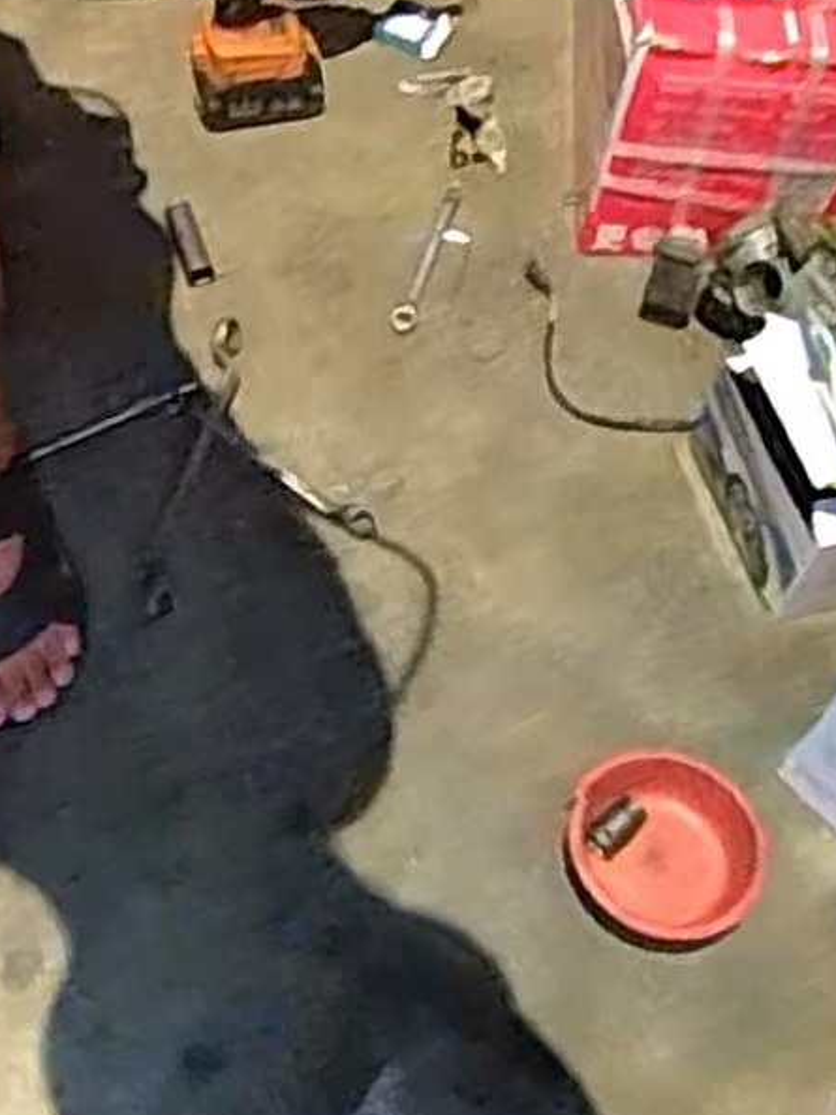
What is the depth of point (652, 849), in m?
0.85
